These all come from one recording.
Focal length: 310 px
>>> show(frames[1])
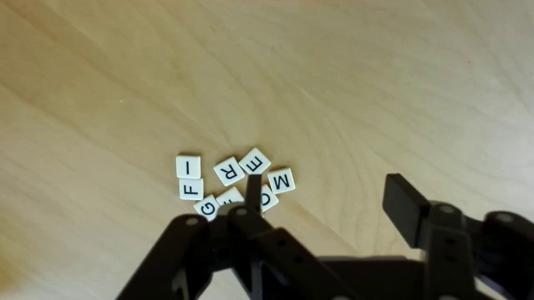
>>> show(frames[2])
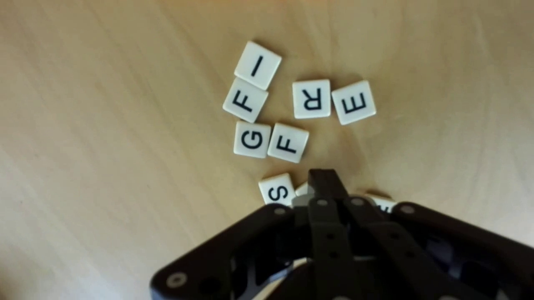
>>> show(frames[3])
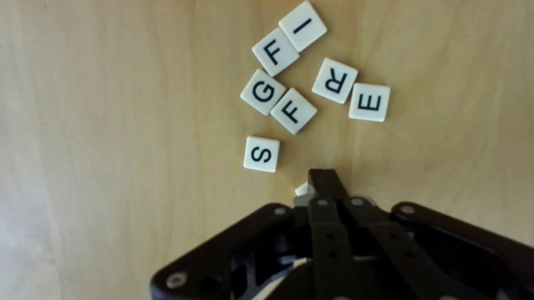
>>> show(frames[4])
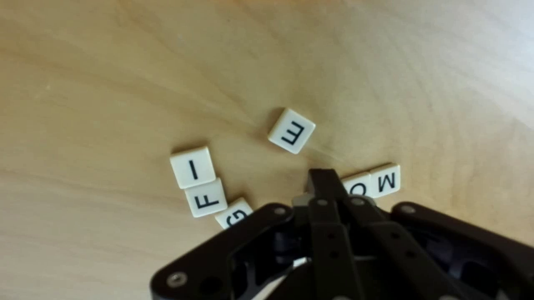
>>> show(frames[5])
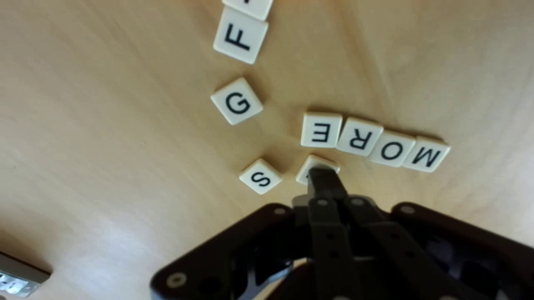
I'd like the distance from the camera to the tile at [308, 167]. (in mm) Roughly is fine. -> 171
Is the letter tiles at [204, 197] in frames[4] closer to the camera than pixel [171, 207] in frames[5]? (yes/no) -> yes
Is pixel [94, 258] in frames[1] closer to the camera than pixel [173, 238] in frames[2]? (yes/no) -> no
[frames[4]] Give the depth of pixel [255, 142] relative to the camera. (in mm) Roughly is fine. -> 156
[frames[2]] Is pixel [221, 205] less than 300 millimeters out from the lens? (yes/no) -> yes
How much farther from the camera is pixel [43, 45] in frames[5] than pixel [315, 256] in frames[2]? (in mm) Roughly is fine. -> 48
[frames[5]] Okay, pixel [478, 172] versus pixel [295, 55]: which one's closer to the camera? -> pixel [295, 55]
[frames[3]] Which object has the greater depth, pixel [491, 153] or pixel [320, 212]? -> pixel [491, 153]
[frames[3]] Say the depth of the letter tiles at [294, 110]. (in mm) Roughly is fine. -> 166
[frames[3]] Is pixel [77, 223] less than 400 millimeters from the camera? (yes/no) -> yes
